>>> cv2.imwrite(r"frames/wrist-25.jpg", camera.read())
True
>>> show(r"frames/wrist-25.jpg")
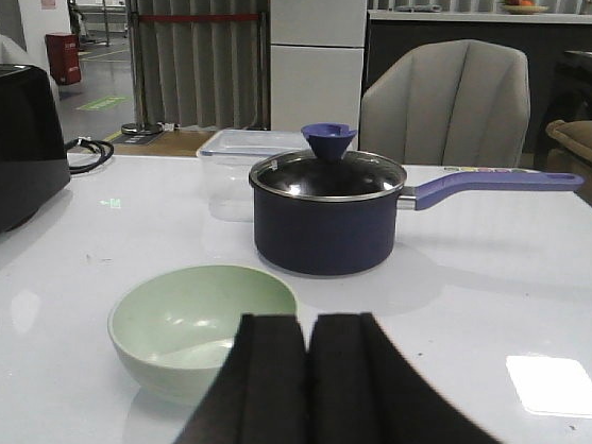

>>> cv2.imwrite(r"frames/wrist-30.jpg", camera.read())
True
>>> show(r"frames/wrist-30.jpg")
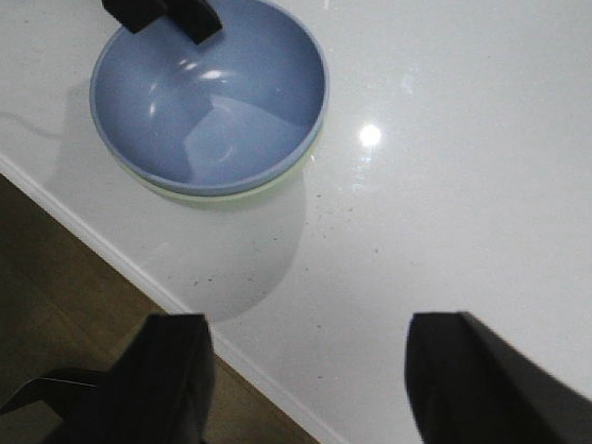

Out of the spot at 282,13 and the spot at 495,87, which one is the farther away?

It would be the spot at 495,87.

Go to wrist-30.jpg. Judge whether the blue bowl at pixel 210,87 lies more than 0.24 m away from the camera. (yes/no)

Yes.

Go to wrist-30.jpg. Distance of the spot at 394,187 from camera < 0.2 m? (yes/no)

No.

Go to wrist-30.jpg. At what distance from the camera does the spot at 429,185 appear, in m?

0.355 m from the camera.

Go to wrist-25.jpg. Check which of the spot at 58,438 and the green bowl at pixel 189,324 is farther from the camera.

Probably the green bowl at pixel 189,324.

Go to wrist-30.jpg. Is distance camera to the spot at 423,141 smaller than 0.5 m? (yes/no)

Yes.

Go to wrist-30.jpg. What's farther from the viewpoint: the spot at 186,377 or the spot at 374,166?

The spot at 374,166 is farther.

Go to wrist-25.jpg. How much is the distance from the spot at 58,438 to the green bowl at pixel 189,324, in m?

Close to 0.137 m.

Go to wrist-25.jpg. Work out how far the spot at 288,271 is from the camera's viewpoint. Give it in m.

The camera is 0.558 m from the spot at 288,271.

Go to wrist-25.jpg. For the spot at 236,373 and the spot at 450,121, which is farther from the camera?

the spot at 450,121

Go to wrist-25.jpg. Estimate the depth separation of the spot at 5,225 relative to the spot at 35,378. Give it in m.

Roughly 0.212 m farther from the camera.

